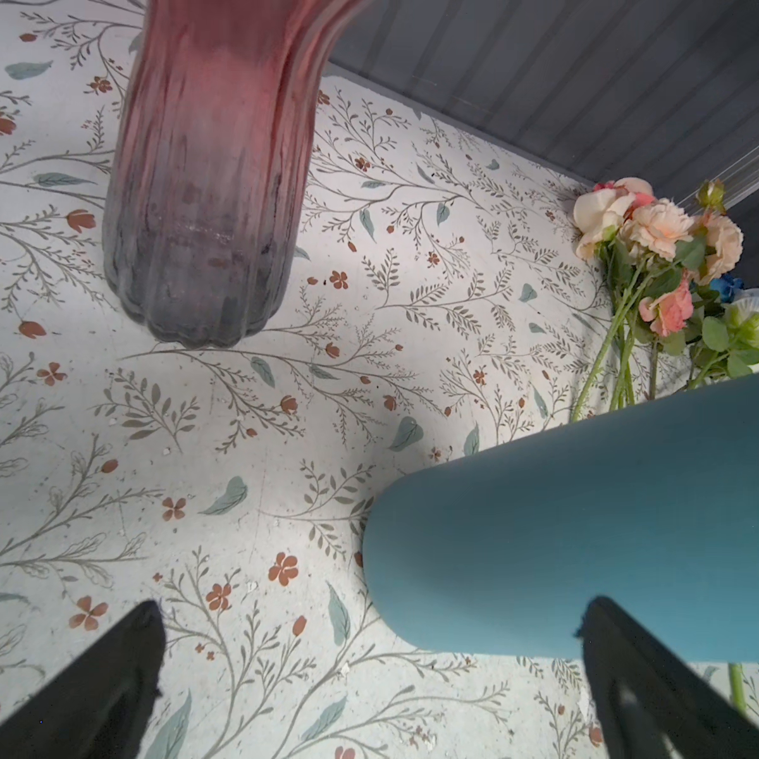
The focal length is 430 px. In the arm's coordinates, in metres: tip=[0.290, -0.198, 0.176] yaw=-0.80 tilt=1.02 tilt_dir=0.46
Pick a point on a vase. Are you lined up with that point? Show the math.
Vase: at (202, 214)
Where the gripper would land, going straight down: (235, 617)
Error right in the picture ≈ -0.055 m
Error up in the picture ≈ 0.141 m
Picture right, in the arm's axes = (cos(yaw), sin(yaw)) = (cos(-0.80), sin(-0.80)) = (0.697, -0.717)
Picture up, in the arm's axes = (-sin(yaw), cos(yaw)) = (0.717, 0.697)
Move = error right * picture right + error up * picture up = -0.055 * (0.697, -0.717) + 0.141 * (0.717, 0.697) = (0.063, 0.138) m
Target = tip + move = (0.290, -0.198) + (0.063, 0.138) = (0.353, -0.060) m
Length of the move = sqrt(0.063^2 + 0.138^2) = 0.152 m
Lined up (within 0.02 m)? 0.152 >= 0.02, so no
